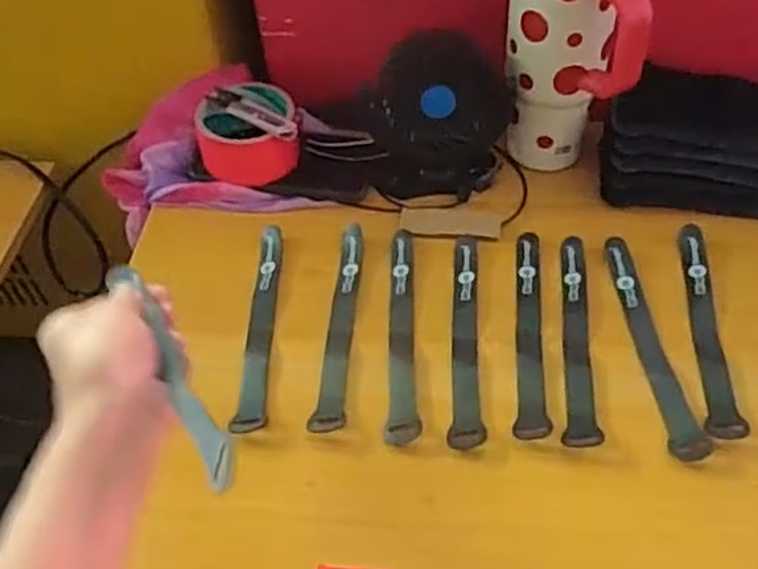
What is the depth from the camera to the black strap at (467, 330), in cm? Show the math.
Opposite edges: (467, 237), (465, 450)
Actual size across the line of sight ≈ 16.1 cm
Size in the image = √((467 − 465)² + (450 − 237)²) = 213 px
Focal length ≈ 760 px
Distance from the camera = focal length × actual size / size in the image = 760 × 16.1 / 213 = 57.4 cm
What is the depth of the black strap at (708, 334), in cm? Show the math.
Opposite edges: (679, 230), (730, 440)
Actual size across the line of sight ≈ 16.2 cm
Size in the image = √((730 − 679)² + (440 − 230)²) = 216 px
Distance from the camera = focal length × actual size / size in the image = 760 × 16.2 / 216 = 57.0 cm
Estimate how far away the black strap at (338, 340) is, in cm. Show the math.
Opposite edges: (361, 227), (323, 433)
Actual size across the line of sight ≈ 16.2 cm
Size in the image = √((361 − 323)² + (433 − 227)²) = 209 px
Distance from the camera = focal length × actual size / size in the image = 760 × 16.2 / 209 = 58.9 cm
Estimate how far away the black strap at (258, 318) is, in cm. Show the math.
Opposite edges: (277, 225), (241, 434)
Actual size across the line of sight ≈ 16.4 cm
Size in the image = √((277 − 241)² + (434 − 225)²) = 212 px
Distance from the camera = focal length × actual size / size in the image = 760 × 16.4 / 212 = 58.8 cm
